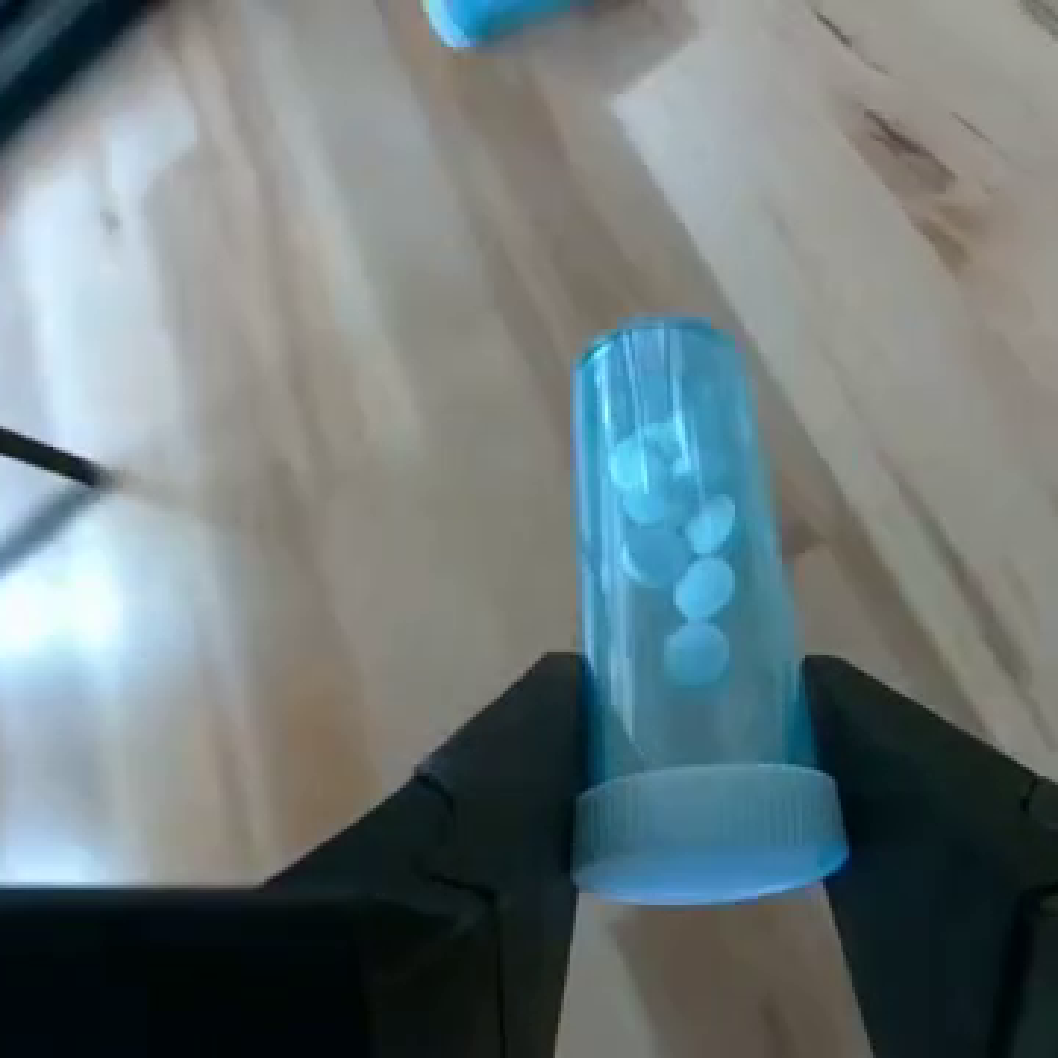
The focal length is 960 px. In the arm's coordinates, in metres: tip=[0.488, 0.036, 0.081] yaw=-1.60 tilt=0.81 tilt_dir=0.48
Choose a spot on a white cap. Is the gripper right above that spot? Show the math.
White cap: pixel (718, 833)
Going straight down, the gripper lands at: (711, 702)
Gap right in the image ≈ 0.009 m
Gap up in the image ≈ -0.016 m
Image right, in the arm's axes = (cos(yaw), sin(yaw)) = (cos(-1.60), sin(-1.60)) = (-0.029, -1.000)
Image up, in the arm's axes = (-sin(yaw), cos(yaw)) = (1.000, -0.029)
Move = gap right · image right + gap up · image up = 0.009 · (-0.029, -1.000) + (-0.016) · (1.000, -0.029) = (-0.016, -0.009) m
Target = tip + move = (0.488, 0.036) + (-0.016, -0.009) = (0.472, 0.027) m
Length of the move = √((-0.016)² + (-0.009)²) = 0.018 m
Lined up (within 0.02 m)? 0.018 < 0.02, so yes
